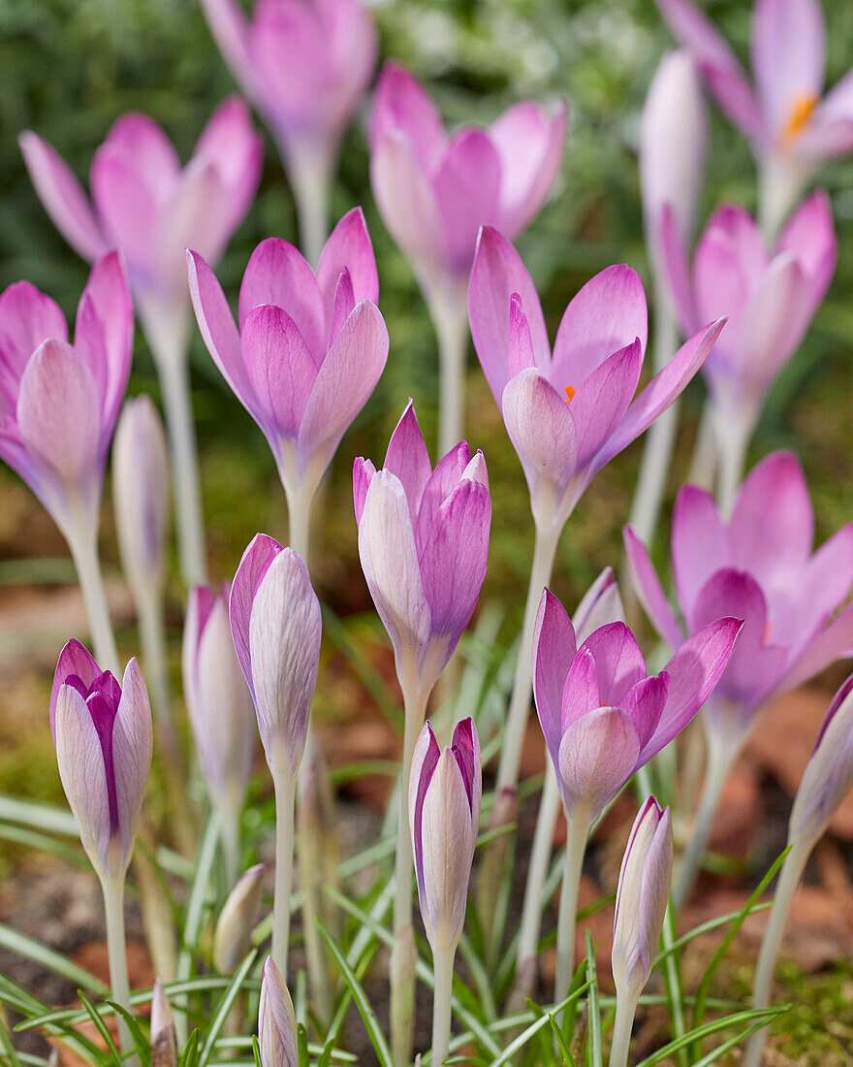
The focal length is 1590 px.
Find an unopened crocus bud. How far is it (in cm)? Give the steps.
Position in the image: (102, 753)
Edge pixels: (78, 641), (114, 876)
Apparent size = √((114 − 78)² + (876 − 641)²) = 238 px
Real size ≈ 3.7 cm
Depth = focal length × real size ÷ apparent size = 1590 × 3.7 ÷ 238 = 24.7 cm
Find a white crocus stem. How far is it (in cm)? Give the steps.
Position in the image: (180, 430)
Edge pixels: (159, 302), (200, 584)
Apparent size = √((200 − 159)² + (584 − 302)²) = 285 px
Real size ≈ 6.5 cm
Depth = focal length × real size ÷ apparent size = 1590 × 6.5 ÷ 285 = 36.3 cm
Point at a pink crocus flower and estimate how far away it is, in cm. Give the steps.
Position in the image: (299, 349)
Edge pixels: (292, 246), (301, 551)
Apparent size = √((301 − 292)² + (551 − 246)²) = 305 px
Real size ≈ 4.8 cm
Depth = focal length × real size ÷ apparent size = 1590 × 4.8 ÷ 305 = 25.0 cm
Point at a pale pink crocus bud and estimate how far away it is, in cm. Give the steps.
Position in the image: (445, 828)
Edge pixels: (440, 950), (464, 719)
Apparent size = √((464 − 440)² + (950 − 719)²) = 232 px
Real size ≈ 3.5 cm
Depth = focal length × real size ÷ apparent size = 1590 × 3.5 ÷ 232 = 24.0 cm
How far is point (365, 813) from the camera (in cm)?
42.1
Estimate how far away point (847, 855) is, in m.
0.420
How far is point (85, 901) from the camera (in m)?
0.381
